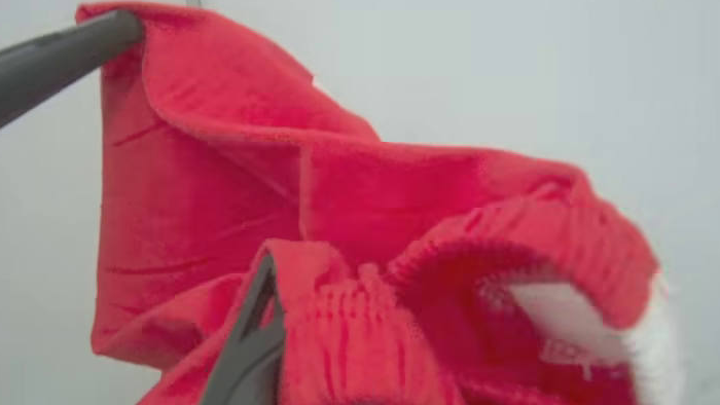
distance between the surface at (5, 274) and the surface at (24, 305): 4.9 cm.
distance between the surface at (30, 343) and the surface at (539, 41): 72.7 cm.
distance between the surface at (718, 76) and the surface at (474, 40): 23.1 cm.
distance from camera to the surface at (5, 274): 59.6 cm.
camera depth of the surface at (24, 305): 61.3 cm.
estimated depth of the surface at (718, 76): 53.6 cm.
